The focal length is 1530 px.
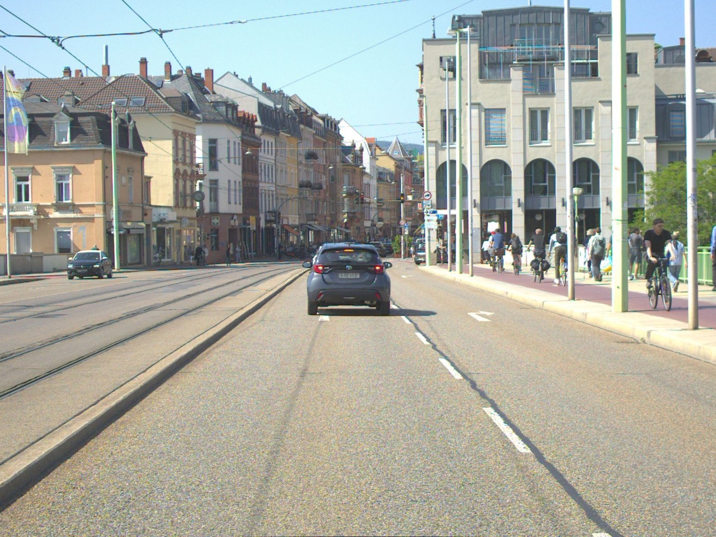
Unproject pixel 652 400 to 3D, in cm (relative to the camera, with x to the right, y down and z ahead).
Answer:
(281, 126, 1467)

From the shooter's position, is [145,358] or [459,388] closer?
[459,388]

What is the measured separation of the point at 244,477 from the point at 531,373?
823cm

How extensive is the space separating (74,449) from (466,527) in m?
3.59

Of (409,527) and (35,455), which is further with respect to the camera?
(35,455)

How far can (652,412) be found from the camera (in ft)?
45.0

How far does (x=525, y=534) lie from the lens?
7.94 meters

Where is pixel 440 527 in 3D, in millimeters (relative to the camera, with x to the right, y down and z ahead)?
(435, 1356, 8081)

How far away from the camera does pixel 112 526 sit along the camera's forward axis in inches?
320

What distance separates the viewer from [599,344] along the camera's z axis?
22784 millimetres

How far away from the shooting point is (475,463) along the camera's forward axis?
34.3 feet

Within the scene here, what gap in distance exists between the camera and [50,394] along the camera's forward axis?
14366mm

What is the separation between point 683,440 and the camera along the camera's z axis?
11726mm

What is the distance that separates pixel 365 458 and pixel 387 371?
718 cm

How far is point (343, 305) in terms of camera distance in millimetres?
31978

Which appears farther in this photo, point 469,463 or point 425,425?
point 425,425

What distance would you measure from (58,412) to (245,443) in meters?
2.01

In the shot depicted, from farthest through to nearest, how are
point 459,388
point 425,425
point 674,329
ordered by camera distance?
point 674,329 > point 459,388 > point 425,425

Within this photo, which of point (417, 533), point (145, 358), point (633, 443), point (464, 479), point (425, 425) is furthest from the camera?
point (145, 358)

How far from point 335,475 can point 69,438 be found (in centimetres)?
223

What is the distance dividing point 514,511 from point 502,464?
1926mm

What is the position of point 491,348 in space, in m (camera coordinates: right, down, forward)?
(1.90, 1.13, 21.82)

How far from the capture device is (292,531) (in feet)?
26.3
